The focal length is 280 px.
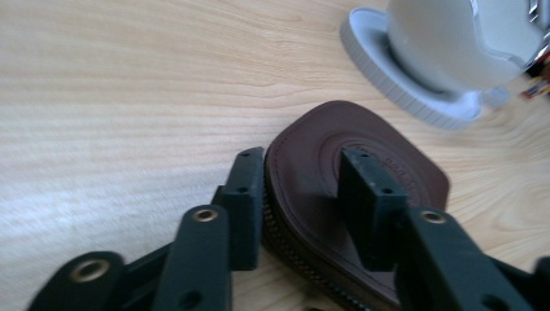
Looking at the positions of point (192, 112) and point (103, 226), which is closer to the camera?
point (103, 226)

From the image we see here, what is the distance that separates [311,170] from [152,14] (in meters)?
0.15

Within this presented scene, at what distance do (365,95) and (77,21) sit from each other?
199mm

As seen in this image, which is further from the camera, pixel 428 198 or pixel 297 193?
pixel 428 198

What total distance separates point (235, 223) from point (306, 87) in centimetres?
14.8

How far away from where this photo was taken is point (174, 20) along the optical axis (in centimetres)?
17.9

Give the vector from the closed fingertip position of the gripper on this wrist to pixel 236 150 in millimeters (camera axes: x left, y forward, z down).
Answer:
(29, 29, -10)

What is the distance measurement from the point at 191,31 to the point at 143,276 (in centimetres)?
16.2

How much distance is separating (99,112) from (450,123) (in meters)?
0.27

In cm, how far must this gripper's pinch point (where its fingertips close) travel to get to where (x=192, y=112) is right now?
6.7

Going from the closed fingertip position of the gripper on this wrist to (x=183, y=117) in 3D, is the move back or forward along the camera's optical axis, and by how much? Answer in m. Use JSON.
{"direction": "forward", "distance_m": 0.026}

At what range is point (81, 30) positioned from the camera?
142 mm

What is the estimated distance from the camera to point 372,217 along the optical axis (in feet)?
0.24

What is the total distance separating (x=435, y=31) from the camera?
8.41 inches

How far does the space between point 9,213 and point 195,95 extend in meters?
0.09

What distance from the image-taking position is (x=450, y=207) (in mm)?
196

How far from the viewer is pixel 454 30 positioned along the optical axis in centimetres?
20.4

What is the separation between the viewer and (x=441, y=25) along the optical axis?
0.682 feet

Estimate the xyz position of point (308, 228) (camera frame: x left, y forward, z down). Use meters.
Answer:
(-0.010, 0.087, 0.023)

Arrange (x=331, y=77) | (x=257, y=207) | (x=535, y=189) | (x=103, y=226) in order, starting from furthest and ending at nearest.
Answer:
(x=535, y=189) > (x=331, y=77) > (x=103, y=226) > (x=257, y=207)

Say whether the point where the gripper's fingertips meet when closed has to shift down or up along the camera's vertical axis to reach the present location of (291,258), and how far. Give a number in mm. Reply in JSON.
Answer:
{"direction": "down", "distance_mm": 26}

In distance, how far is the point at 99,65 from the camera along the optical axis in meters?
0.14

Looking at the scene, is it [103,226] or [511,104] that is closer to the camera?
[103,226]

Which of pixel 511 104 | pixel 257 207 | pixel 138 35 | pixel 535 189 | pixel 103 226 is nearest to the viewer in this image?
pixel 257 207

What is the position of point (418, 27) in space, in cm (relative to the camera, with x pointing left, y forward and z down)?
(-11.4, 22.2, -10.2)

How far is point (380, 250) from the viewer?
7.6 centimetres

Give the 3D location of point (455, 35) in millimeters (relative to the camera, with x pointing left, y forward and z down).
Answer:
(-133, 205, -89)
